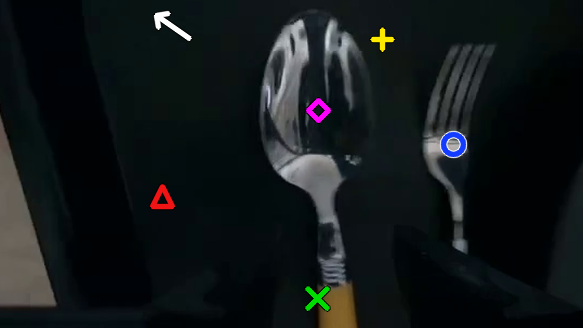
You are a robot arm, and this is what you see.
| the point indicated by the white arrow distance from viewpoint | 0.13 meters |
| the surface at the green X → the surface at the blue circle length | 0.09 meters |
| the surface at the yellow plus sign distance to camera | 0.14 meters |
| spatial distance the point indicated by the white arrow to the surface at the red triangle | 0.06 meters |
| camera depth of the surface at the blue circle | 0.15 meters |
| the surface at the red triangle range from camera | 0.13 meters |
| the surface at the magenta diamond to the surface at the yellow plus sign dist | 0.04 meters |
